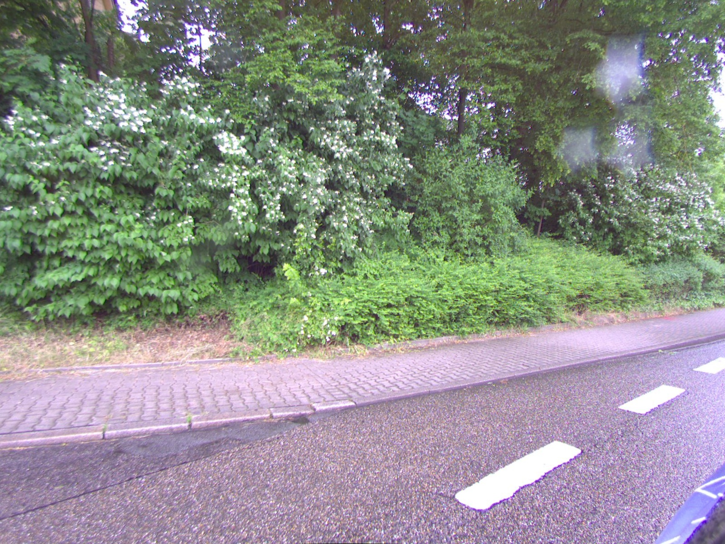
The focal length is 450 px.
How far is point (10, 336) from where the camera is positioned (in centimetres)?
603

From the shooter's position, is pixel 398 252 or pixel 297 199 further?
pixel 398 252

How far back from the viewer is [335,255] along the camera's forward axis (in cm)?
746

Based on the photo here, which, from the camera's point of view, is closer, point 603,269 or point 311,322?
point 311,322

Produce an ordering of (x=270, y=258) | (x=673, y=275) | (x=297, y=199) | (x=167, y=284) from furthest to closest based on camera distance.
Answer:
1. (x=673, y=275)
2. (x=270, y=258)
3. (x=297, y=199)
4. (x=167, y=284)

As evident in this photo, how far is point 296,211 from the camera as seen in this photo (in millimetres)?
8271

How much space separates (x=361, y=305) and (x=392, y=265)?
3.47 feet

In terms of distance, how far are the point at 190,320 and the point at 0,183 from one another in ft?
9.90

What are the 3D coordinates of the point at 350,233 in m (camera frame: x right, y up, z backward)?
(-0.21, 0.63, -7.65)

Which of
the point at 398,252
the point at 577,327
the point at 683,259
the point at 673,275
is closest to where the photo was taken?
the point at 398,252

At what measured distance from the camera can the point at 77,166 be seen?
5.57 m

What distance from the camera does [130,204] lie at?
6000mm

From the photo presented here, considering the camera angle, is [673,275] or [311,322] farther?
[673,275]

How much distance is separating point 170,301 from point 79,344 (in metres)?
1.26

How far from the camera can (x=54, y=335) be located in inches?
242

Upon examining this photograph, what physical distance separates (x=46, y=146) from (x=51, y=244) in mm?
1217

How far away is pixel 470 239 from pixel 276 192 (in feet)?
14.4

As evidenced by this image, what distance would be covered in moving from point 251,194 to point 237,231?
2.47 ft

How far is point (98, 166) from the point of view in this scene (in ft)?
18.3

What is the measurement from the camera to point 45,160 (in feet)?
17.7

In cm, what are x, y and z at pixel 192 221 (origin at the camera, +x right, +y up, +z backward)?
(-231, 66, -603)

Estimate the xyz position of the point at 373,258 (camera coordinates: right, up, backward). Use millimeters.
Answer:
(199, 241, -8218)

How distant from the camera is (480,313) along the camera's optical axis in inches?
337
